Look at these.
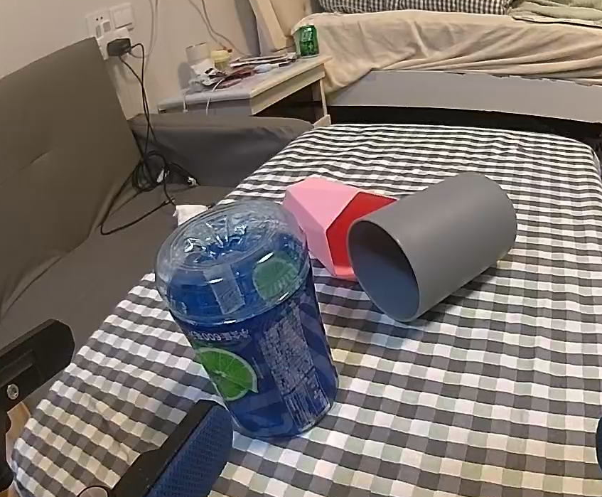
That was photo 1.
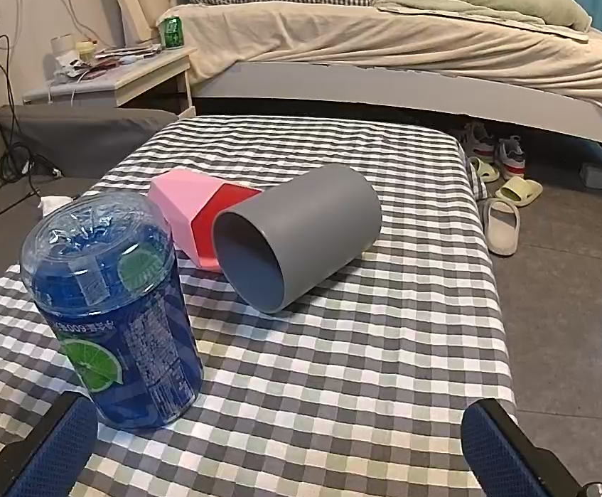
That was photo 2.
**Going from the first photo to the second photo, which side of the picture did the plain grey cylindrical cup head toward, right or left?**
left

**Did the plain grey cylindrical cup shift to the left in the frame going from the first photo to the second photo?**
yes

